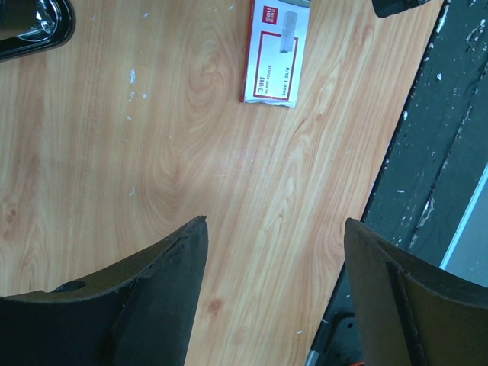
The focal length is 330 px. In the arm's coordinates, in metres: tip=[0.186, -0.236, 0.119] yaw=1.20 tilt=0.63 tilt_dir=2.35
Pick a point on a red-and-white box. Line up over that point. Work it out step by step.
Red-and-white box: pixel (277, 17)
Going straight down, the gripper lands at: (233, 163)
Offset right in the image ≈ 0.030 m
Offset up in the image ≈ 0.101 m
Image right, in the arm's axes = (cos(yaw), sin(yaw)) = (cos(1.20), sin(1.20)) = (0.362, 0.932)
Image up, in the arm's axes = (-sin(yaw), cos(yaw)) = (-0.932, 0.362)
Move = offset right × image right + offset up × image up = 0.030 × (0.362, 0.932) + 0.101 × (-0.932, 0.362) = (-0.083, 0.065) m
Goal = tip + move = (0.186, -0.236) + (-0.083, 0.065) = (0.103, -0.171) m
Length of the move = √((-0.083)² + 0.065²) = 0.105 m
Already lined up (within 0.02 m)? 0.105 ≥ 0.02, so no
